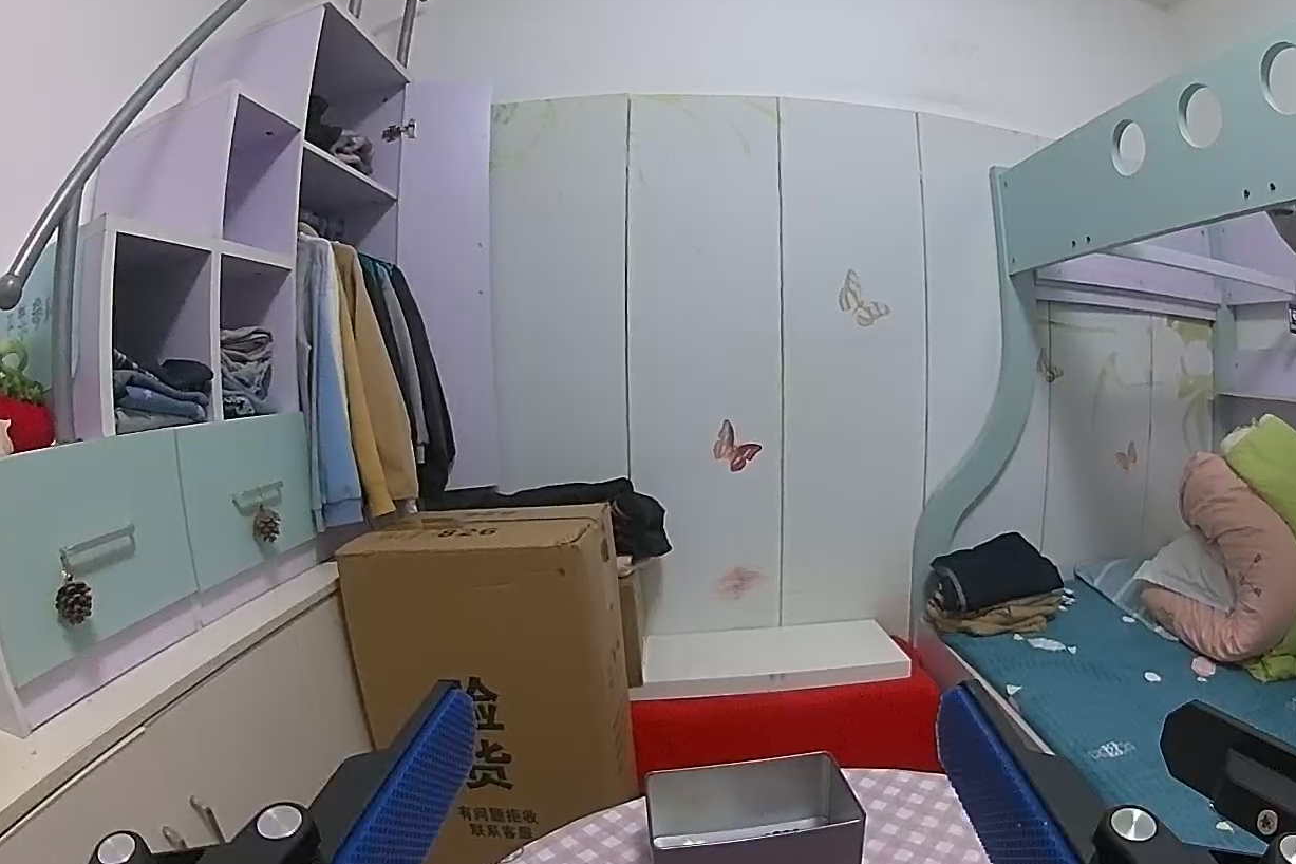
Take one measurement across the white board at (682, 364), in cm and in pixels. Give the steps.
True size: about 39.6 cm
Edge pixels: (629, 365), (780, 363)
Size in pixels = sqrt((780 - 629)^2 + (365 - 363)^2) = 151 px
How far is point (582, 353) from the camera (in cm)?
165.3
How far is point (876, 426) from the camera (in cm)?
173.4
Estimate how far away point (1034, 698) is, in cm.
120.4
